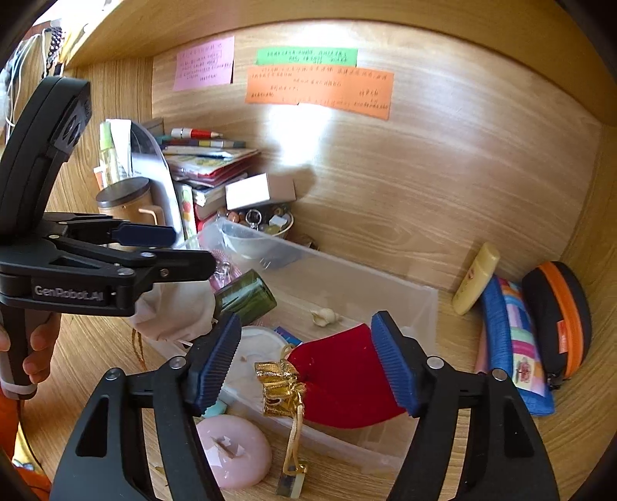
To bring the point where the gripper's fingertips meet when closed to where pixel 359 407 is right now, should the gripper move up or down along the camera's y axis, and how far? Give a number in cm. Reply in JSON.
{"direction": "down", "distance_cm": 4.3}

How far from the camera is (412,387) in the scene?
0.209ft

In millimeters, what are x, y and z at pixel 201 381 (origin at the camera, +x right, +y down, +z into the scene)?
(-34, 41, 65)

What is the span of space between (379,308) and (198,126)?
40.7cm

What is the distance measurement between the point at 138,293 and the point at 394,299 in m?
0.214

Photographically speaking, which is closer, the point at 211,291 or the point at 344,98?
the point at 211,291

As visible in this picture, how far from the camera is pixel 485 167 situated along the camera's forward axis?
21.3 centimetres

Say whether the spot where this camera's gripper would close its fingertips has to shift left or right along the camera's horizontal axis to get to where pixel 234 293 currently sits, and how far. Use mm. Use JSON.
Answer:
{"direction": "left", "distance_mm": 59}

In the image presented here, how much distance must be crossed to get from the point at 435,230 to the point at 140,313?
32.8 centimetres

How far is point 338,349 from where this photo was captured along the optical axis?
0.488 ft

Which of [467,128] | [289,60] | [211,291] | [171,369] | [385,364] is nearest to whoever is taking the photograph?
[171,369]

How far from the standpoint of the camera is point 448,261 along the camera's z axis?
11.62 inches

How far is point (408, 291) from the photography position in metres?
0.210

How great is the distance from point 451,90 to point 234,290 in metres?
0.316

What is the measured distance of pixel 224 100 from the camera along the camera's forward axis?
1.004 ft

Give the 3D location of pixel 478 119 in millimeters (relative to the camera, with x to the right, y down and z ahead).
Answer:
(203, -160, 188)

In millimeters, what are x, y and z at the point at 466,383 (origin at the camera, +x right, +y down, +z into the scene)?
(58, 46, 62)

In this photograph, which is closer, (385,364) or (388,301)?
(385,364)

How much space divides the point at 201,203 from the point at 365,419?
0.960 ft

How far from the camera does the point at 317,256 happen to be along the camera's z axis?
236 mm

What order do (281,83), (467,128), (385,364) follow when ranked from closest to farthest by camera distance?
(385,364) → (467,128) → (281,83)

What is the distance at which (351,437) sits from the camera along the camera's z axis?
15.4cm

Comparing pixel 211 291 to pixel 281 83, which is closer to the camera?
pixel 211 291

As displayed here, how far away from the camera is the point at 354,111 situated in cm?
25.1

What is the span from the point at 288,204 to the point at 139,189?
22.0 centimetres

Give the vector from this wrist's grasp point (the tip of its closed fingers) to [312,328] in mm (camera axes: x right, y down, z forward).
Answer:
(8, 42, 121)

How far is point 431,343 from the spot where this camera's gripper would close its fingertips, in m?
0.100
